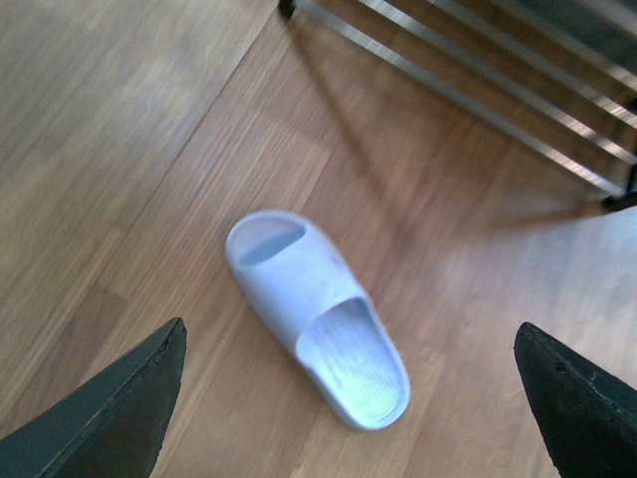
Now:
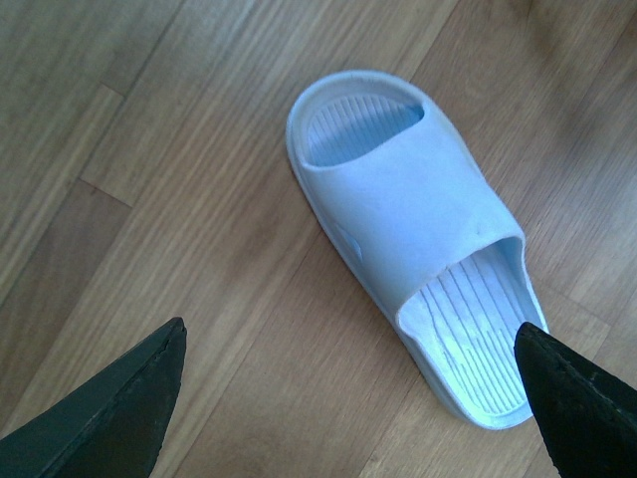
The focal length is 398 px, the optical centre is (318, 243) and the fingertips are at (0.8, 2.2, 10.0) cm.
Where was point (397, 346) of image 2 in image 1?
[306, 380]
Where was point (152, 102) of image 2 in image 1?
[143, 235]
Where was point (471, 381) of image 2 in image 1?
[356, 397]
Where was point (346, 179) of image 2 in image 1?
[260, 273]
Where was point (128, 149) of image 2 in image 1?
[128, 264]
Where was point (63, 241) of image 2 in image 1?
[81, 326]
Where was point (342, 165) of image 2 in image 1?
[257, 265]
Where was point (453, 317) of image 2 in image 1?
[339, 354]
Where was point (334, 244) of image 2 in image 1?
[258, 315]
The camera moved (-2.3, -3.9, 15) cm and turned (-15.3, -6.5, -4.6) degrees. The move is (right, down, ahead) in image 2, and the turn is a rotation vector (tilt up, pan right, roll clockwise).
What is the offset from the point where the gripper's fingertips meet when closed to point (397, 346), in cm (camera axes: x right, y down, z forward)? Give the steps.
Same point in image 1: (306, 380)
Lens distortion: small
Corrected for the turn = (306, 380) rotated by (15.3, 6.5, 4.6) degrees = (345, 269)
Parallax in y = 269 - 346 = -77 px
Pixels from centre = 269 - 243 = 26 px
Depth = (focal length * move down - pixels from centre * move ahead) / parallax = (398 * (-3.9) - 26 * 15) / (-77) = (-1552.2 - 390) / (-77) = -1942.2 / (-77) = 25.2 cm
Right of the camera = (x - centre x) * depth / focal length = (397 - 318) * 25.2 / 398 = 5.0 cm
Down from the camera = (y - centre y) * depth / focal length = (346 - 243) * 25.2 / 398 = 6.5 cm
Offset = (right, down, depth) - fingertips = (5.0, 6.5, 25.2) - (0.8, 2.2, 10.0) = (4.2, 4.3, 15.2) cm
Between the fingers? no
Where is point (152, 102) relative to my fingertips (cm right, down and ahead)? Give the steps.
Same point in image 1: (143, 235)
Lens distortion: small
Corrected for the turn = (143, 235) rotated by (15.3, 6.5, 4.6) degrees = (194, 116)
Parallax in x = 194 - 152 = 42 px
Pixels from centre = 194 - 318 = -124 px
Depth = (focal length * move right - pixels from centre * move ahead) / parallax = (398 * (-2.3) - (-124) * 15) / 42 = (-915.4 - (-1860)) / 42 = 944.6 / 42 = 22.5 cm
Right of the camera ~ -9.5 cm
Down from the camera ~ -8.1 cm
Offset = (right, down, depth) - fingertips = (-9.5, -8.1, 22.5) - (0.8, 2.2, 10.0) = (-10.3, -10.3, 12.5) cm
Between the fingers? no
